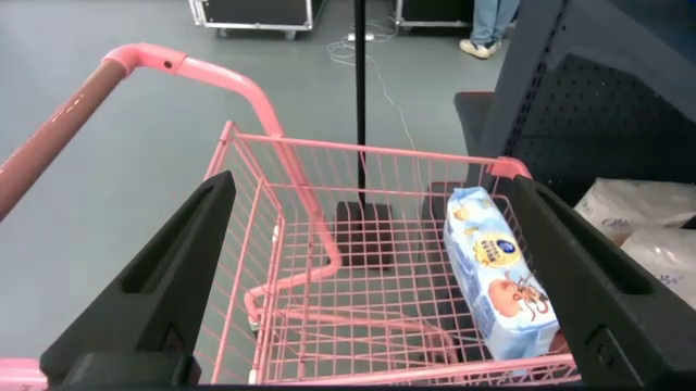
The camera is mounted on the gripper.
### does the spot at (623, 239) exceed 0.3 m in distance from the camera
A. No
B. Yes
B

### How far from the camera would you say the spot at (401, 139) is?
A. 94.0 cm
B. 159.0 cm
B

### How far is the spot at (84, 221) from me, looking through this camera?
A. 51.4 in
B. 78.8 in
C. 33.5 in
A

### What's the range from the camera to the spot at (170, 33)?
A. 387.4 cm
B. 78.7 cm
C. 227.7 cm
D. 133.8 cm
C

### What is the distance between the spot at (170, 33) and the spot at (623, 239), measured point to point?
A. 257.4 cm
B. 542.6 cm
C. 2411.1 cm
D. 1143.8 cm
A

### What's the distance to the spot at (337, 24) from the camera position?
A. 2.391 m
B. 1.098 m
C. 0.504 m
A

